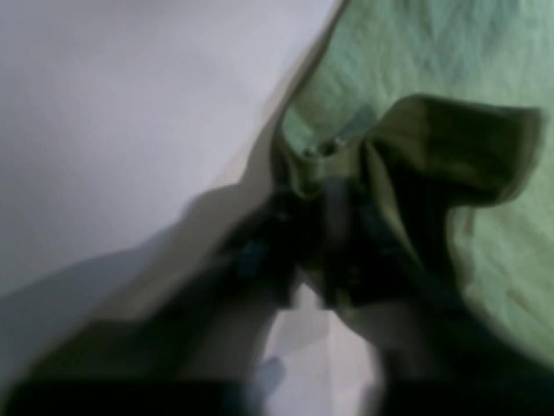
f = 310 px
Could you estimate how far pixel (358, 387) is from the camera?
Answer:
Somewhere near 4.6 inches.
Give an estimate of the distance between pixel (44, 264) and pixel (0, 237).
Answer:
0.4 inches or so.
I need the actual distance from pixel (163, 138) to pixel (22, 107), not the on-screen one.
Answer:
About 1.2 inches apart.
